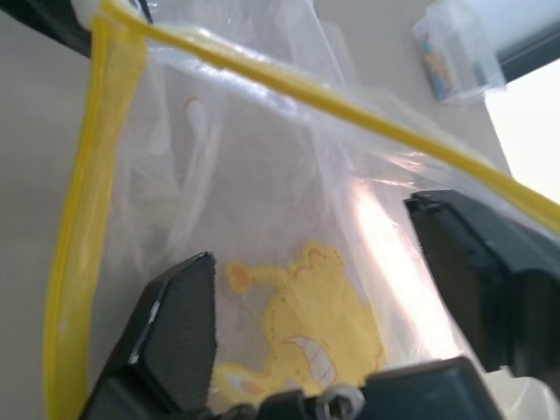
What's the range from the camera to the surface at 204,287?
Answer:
3.8 in
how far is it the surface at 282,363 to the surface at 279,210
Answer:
2.5 in
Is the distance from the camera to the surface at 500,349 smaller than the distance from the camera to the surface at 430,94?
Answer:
Yes
